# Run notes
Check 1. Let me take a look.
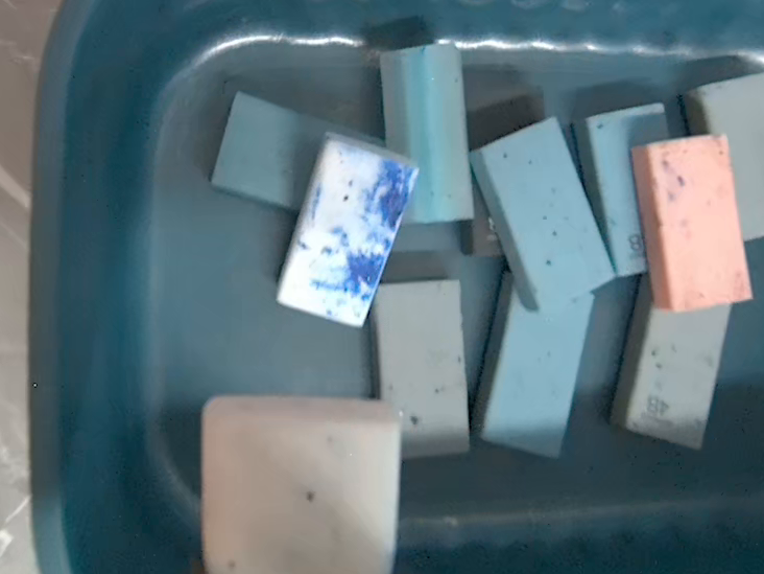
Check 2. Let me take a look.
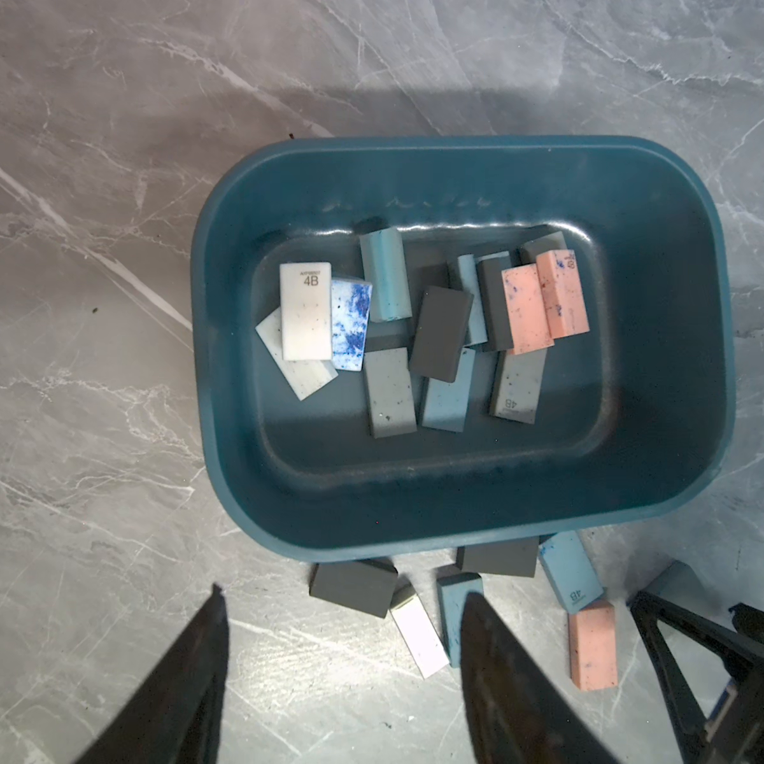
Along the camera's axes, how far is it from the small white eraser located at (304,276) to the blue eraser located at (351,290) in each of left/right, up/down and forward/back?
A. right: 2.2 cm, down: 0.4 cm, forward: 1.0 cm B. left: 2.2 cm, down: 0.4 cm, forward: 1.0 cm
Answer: A
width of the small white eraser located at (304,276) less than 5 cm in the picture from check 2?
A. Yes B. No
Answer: A
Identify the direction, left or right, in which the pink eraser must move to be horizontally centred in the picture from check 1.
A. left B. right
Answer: A
